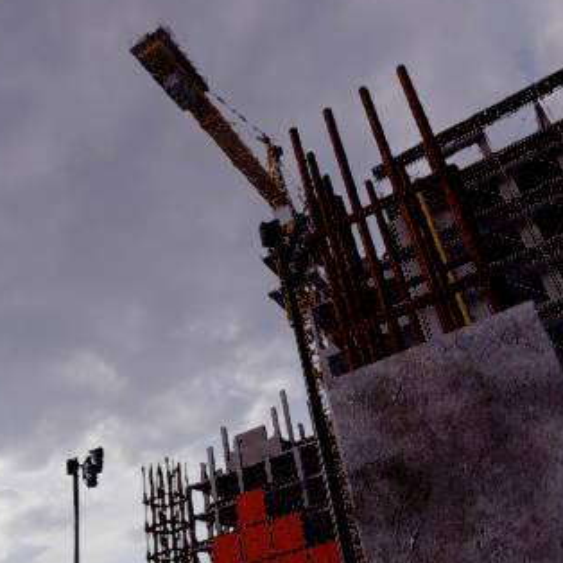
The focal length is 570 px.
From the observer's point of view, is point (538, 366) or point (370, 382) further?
point (370, 382)

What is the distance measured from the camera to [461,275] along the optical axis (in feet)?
128

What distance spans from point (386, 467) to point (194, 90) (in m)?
56.3

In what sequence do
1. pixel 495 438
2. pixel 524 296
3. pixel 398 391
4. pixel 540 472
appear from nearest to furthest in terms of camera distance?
pixel 540 472, pixel 495 438, pixel 398 391, pixel 524 296

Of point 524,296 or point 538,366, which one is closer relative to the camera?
point 538,366

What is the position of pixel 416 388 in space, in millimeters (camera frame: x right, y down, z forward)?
(366, 292, 1504)

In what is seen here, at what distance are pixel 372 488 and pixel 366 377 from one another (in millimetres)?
314

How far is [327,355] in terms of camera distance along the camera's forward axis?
135ft

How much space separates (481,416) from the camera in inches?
54.5

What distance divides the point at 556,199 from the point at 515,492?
1626 inches

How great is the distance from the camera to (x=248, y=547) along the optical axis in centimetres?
6006

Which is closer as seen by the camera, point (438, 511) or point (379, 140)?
point (438, 511)

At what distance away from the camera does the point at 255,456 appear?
72318mm

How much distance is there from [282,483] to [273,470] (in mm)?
2156

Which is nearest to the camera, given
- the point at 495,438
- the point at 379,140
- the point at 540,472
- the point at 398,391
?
the point at 540,472

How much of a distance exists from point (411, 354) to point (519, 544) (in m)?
0.55

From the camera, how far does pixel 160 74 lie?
173ft

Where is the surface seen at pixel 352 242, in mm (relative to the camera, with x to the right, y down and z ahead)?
(307, -145, 2502)

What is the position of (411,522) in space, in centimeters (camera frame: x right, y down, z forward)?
(32, 60, 134)

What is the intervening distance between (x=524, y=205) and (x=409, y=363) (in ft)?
133

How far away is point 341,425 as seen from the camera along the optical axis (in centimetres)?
156

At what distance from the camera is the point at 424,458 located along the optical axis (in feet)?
4.60

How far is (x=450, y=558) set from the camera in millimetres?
1254
